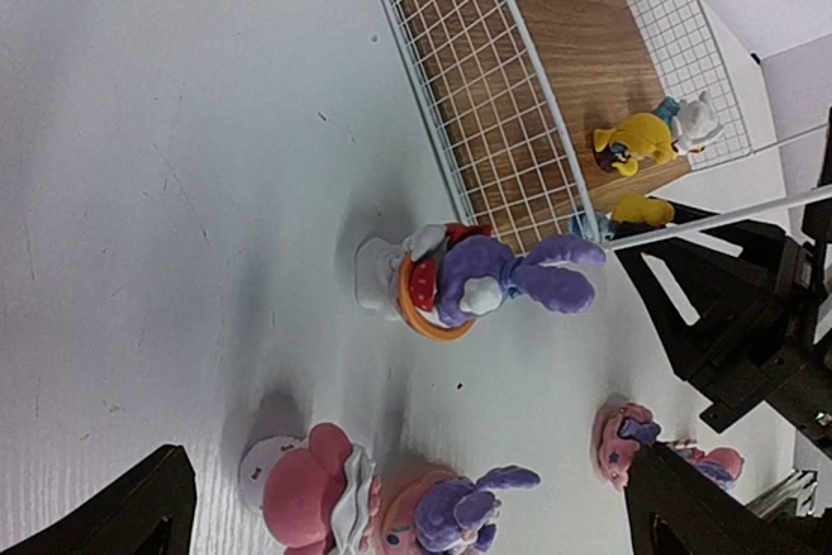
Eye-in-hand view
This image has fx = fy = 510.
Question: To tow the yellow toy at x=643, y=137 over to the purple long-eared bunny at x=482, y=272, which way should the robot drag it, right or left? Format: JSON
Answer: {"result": "left"}

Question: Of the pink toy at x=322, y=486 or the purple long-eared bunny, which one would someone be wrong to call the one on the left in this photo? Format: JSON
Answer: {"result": "the purple long-eared bunny"}

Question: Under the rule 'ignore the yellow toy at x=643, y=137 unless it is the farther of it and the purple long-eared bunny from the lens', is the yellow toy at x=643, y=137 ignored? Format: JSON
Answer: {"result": "no"}

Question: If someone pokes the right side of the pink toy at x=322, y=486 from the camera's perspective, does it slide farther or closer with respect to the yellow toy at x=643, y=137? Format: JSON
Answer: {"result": "farther"}

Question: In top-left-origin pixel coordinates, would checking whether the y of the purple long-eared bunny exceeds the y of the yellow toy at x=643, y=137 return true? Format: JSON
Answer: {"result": "yes"}

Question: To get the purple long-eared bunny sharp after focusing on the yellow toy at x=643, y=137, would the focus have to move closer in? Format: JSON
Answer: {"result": "yes"}

